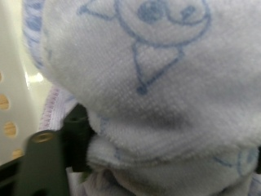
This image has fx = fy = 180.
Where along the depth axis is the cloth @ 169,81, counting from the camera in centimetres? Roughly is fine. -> ~6 cm
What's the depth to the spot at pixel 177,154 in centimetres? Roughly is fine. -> ~6 cm
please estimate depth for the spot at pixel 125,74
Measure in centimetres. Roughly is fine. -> ~6 cm
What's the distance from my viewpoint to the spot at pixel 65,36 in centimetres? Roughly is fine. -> ~7 cm
